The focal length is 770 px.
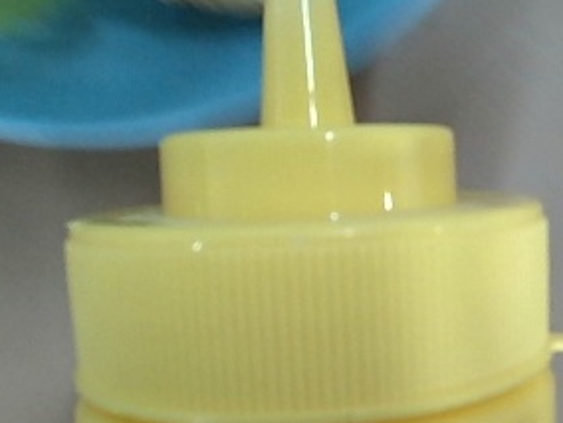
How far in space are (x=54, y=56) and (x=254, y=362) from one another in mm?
137

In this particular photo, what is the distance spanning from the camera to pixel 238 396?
2.94 inches

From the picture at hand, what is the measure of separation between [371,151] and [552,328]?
0.584ft

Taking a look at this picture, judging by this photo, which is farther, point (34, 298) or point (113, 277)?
point (34, 298)

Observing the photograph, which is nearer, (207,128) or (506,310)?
(506,310)

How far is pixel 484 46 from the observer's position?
201mm

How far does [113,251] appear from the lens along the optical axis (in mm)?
82

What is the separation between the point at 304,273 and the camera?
0.072 m

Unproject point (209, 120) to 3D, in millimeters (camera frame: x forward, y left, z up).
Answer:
(188, 16, 21)

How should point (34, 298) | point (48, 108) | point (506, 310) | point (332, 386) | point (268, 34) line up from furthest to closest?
point (34, 298), point (48, 108), point (268, 34), point (506, 310), point (332, 386)

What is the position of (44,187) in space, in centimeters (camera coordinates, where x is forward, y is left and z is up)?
(21.9, 6.2, 0.6)

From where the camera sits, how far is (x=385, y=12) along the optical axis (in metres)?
0.171

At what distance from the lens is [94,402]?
8.6cm

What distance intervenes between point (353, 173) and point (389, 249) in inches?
0.48

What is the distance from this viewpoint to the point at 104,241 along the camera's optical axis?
8.3 centimetres

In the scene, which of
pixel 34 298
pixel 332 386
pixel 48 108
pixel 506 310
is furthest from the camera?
pixel 34 298

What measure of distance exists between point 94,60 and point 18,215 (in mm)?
55

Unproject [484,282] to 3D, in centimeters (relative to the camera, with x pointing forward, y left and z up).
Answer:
(8.7, -2.4, -0.8)

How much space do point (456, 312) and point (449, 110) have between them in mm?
138

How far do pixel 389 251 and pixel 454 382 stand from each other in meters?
0.016

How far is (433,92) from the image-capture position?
206 millimetres

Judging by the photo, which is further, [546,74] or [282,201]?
[546,74]

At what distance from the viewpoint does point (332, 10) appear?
117 mm
